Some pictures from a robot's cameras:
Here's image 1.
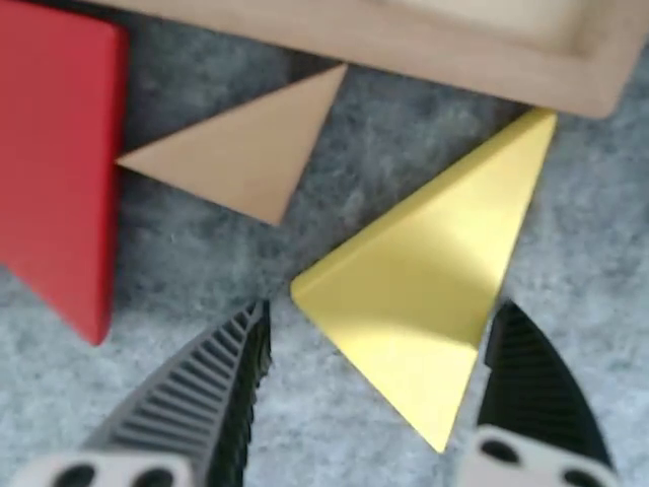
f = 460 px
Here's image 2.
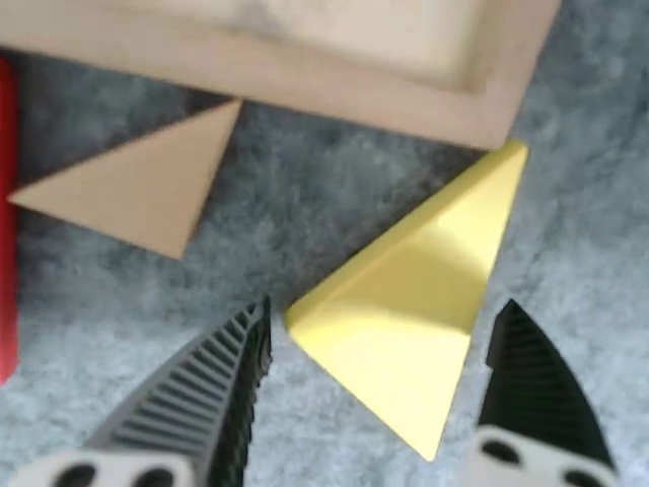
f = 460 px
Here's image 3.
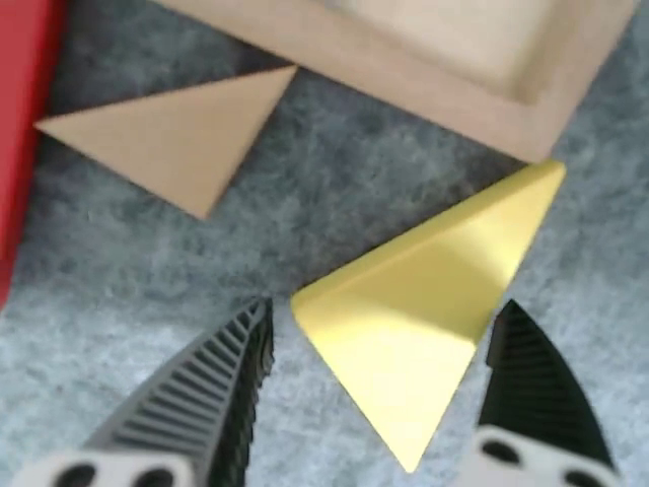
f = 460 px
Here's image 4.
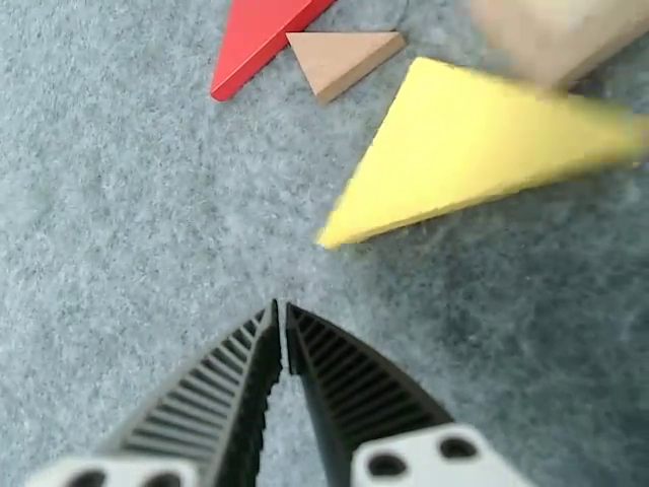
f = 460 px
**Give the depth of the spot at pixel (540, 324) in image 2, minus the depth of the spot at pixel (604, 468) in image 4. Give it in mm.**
26 mm

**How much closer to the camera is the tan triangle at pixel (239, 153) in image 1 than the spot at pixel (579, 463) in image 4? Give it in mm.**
25 mm

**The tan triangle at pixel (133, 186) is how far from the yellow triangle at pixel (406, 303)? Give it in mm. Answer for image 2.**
~74 mm

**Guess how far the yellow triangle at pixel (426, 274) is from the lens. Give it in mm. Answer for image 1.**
~117 mm

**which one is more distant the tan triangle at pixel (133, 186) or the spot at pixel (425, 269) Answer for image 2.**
the spot at pixel (425, 269)

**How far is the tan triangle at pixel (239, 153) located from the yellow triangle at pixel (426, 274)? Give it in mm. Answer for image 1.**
~55 mm

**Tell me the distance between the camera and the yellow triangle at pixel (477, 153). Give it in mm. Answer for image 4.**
~133 mm

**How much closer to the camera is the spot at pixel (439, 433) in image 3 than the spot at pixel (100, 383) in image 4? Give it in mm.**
61 mm

